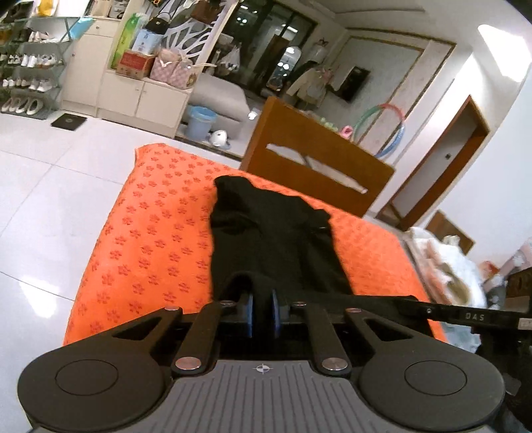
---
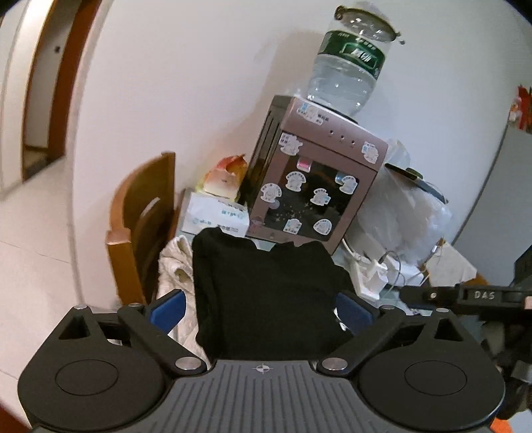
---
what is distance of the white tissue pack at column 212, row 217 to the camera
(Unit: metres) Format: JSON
{"value_m": 0.52}

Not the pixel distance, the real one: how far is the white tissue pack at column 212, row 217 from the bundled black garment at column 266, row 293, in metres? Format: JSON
{"value_m": 0.29}

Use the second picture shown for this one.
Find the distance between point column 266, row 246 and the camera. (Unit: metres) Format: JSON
{"value_m": 0.61}

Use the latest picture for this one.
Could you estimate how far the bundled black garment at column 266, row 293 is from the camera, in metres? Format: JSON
{"value_m": 0.27}

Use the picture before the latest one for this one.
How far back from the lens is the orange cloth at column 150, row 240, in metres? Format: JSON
{"value_m": 0.23}

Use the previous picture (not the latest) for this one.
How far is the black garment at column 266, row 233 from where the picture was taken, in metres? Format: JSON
{"value_m": 0.30}

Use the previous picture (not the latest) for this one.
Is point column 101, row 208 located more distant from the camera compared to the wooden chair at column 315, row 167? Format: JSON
{"value": true}

